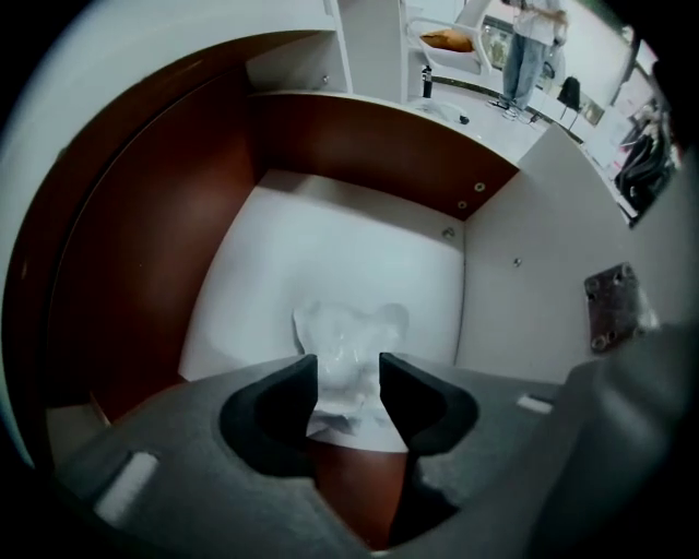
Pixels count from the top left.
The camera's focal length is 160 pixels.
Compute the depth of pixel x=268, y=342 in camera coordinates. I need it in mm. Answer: 136
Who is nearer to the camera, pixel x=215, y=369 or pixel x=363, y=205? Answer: pixel x=215, y=369
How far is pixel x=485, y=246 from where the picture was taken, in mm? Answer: 145
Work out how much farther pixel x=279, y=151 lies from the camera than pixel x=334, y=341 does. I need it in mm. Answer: 34
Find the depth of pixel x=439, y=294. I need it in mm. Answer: 163
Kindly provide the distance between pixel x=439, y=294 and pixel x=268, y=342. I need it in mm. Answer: 177
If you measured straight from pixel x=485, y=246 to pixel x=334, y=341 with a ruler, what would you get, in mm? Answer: 180
